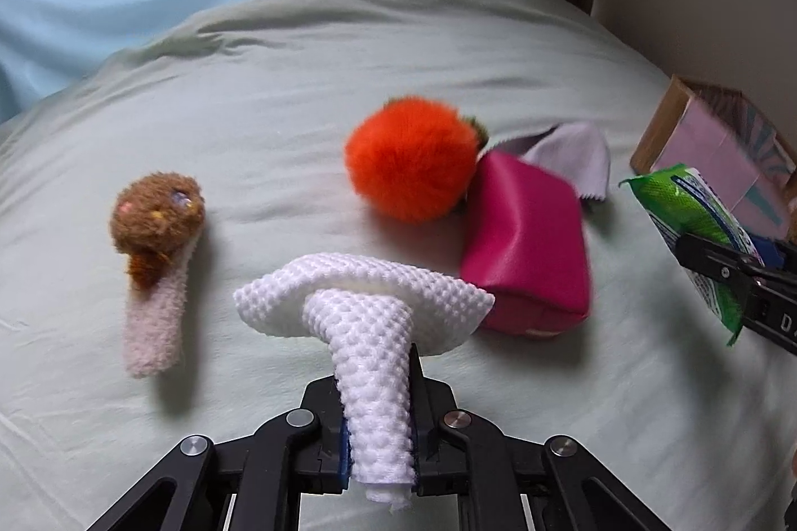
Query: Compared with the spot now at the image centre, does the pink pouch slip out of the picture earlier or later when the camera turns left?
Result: earlier
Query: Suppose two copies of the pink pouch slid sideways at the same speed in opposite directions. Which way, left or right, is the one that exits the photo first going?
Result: right
